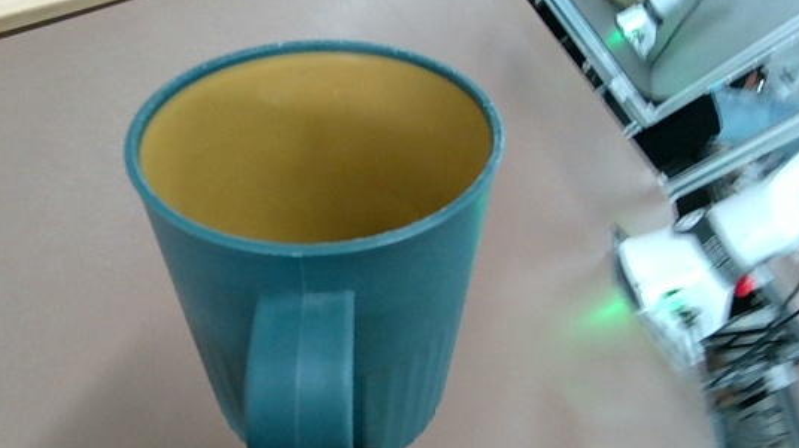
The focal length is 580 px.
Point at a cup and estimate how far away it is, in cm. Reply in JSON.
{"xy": [310, 176], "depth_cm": 16.5}
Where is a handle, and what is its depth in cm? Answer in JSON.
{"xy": [300, 387], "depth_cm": 9.8}
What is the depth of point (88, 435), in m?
0.267
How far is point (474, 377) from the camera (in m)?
0.504
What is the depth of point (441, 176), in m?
0.148
